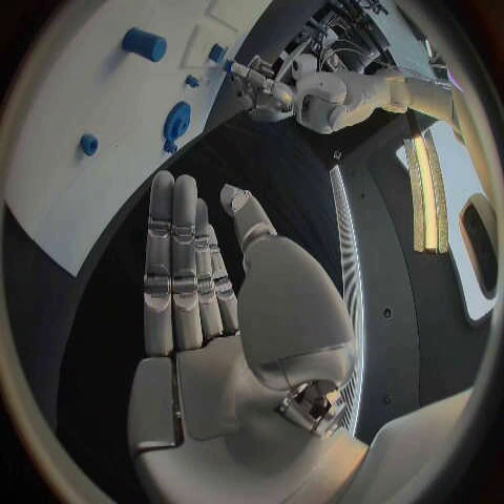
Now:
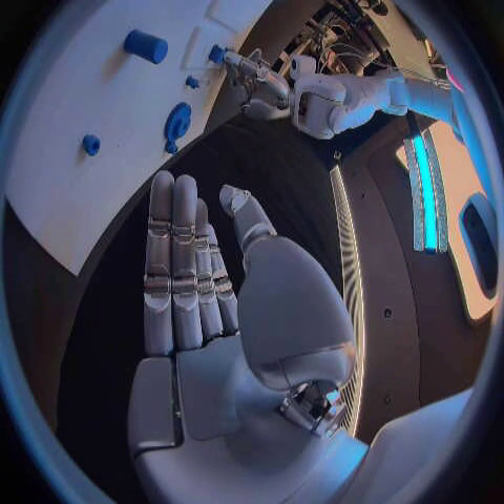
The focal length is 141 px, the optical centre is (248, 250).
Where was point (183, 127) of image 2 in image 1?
[182, 126]
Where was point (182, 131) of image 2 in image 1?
[181, 130]
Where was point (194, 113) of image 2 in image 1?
[194, 113]
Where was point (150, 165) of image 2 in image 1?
[149, 164]
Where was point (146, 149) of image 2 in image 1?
[145, 148]
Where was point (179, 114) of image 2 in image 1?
[178, 113]
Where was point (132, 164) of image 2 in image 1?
[131, 163]
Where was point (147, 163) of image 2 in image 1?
[146, 162]
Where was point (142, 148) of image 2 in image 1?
[141, 147]
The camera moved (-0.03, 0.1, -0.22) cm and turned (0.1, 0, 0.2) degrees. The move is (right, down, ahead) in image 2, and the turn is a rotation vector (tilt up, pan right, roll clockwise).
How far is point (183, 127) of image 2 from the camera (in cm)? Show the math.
Same point in image 1: (182, 126)
Lens distortion: too large to triangulate
Depth ≈ 19.2 cm
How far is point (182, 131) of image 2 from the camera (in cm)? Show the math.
Same point in image 1: (181, 130)
Lens distortion: too large to triangulate
Depth ≈ 19.6 cm
